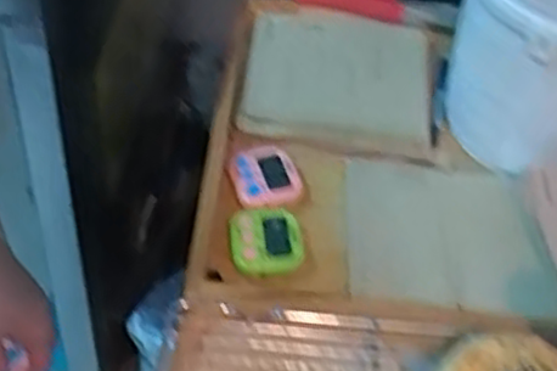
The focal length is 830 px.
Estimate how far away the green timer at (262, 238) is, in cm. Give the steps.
Edge pixels: (229, 242), (304, 242)
Actual size ≈ 6.3 cm
Size in the image = 304 - 229 = 75 px
Distance = focal length × actual size / size in the image = 830 × 6.3 / 75 = 69.7 cm
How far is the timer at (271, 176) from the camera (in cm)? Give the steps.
Edge pixels: (230, 176), (301, 177)
Actual size ≈ 6.4 cm
Size in the image = √((301 - 230)² + (177 - 176)²) = 71 px
Distance = focal length × actual size / size in the image = 830 × 6.4 / 71 = 74.8 cm
